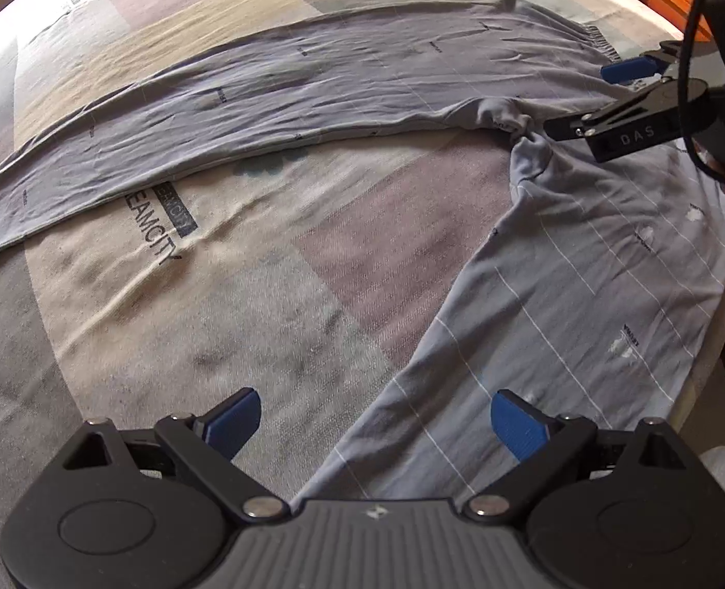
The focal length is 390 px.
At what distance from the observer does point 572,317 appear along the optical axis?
0.217m

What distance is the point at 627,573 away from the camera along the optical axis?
0.035 metres

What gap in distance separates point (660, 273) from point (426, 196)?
19.8cm

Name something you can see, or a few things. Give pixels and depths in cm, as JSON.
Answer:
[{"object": "bed", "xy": [288, 244], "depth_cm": 23.0}]

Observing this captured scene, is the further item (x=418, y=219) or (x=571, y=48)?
(x=571, y=48)

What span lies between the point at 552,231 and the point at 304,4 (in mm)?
341

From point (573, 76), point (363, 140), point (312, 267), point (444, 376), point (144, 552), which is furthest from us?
point (573, 76)

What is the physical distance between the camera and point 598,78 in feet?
0.987

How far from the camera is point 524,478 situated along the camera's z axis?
0.067m

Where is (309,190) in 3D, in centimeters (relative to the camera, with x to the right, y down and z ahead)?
(-3.5, -6.8, 24.5)

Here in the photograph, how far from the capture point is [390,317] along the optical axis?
21.6 cm

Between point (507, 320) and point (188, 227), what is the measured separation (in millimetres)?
208

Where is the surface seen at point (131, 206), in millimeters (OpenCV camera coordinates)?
(-164, -63, 234)

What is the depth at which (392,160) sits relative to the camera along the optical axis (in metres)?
0.255

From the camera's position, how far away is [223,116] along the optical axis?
0.264 metres

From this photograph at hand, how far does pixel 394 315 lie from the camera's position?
216mm

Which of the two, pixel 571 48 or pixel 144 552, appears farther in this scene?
pixel 571 48

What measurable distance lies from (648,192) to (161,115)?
16.52 inches
